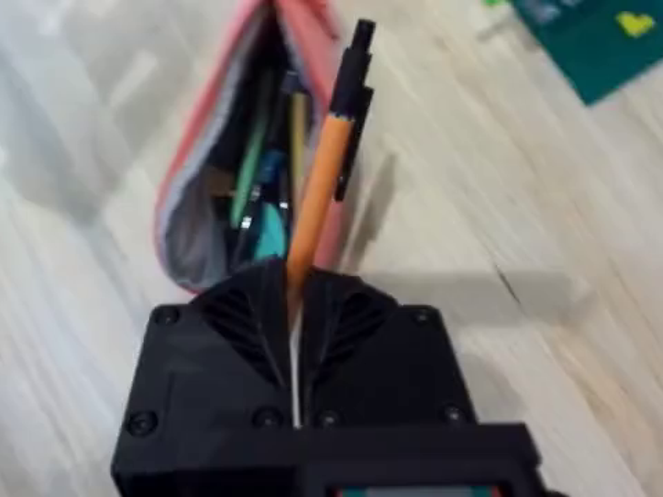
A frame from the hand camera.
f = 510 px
Along the camera's viewing axis, the spot at <627, 413> is 35 centimeters out.
From the spot at <618, 390> to the spot at <496, 417> it is 8 centimeters.
Measured in 3D, the distance from the spot at <401, 151> to the spot at <123, 231> is 22 centimeters.
The camera depth at the spot at <618, 390> is 35 centimeters.
Judging by eye, the spot at <496, 417> is 35 centimeters from the camera.
